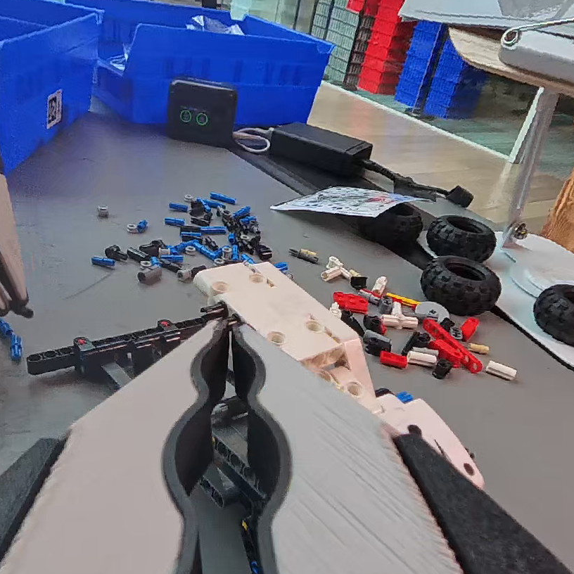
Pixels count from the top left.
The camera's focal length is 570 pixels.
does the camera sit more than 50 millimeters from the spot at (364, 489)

Yep.

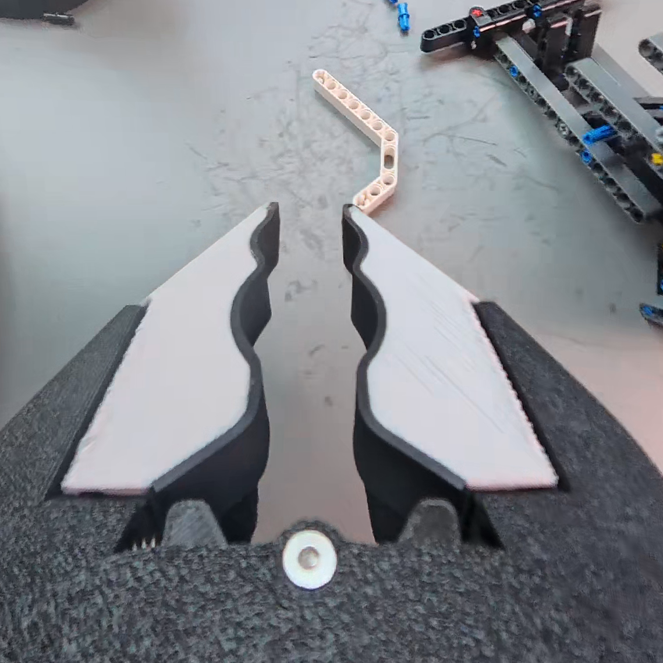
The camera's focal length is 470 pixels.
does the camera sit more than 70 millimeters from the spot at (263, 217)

Yep.

